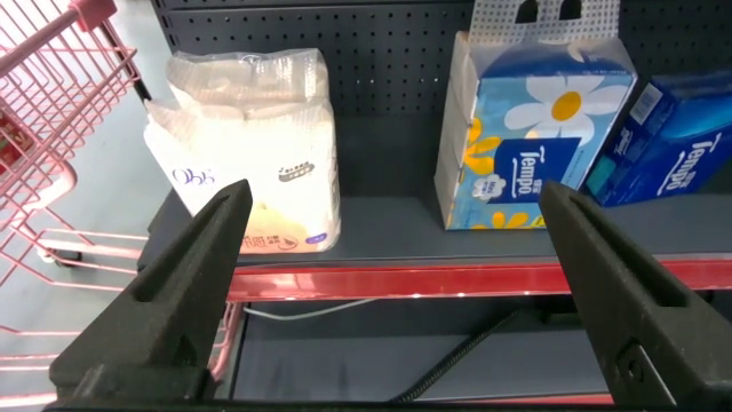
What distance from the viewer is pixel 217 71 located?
0.40 meters

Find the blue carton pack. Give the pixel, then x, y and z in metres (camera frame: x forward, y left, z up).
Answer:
(538, 126), at (0.338, -0.154, 0.071)

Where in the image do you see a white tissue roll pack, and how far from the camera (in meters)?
(253, 149), 0.324 meters

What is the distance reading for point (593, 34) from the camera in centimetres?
33.1

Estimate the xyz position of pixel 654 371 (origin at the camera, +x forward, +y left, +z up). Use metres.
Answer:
(0.074, -0.057, -0.033)

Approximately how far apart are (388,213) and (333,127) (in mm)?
168

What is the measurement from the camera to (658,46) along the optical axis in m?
0.54

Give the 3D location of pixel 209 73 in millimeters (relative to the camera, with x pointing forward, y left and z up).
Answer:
(396, 164, 139)

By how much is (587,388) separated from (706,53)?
0.60 meters

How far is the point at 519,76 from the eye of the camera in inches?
12.06

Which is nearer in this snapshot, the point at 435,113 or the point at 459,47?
the point at 459,47

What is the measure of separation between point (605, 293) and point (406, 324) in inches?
29.23

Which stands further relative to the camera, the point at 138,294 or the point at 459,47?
the point at 459,47

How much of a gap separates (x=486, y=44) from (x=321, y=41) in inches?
10.73

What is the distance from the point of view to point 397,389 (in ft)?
2.38

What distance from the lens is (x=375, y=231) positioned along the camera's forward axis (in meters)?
0.45

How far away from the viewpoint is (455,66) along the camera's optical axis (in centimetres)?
37.3

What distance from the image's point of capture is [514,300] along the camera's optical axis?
83.4 centimetres

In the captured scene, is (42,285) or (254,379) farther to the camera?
(42,285)
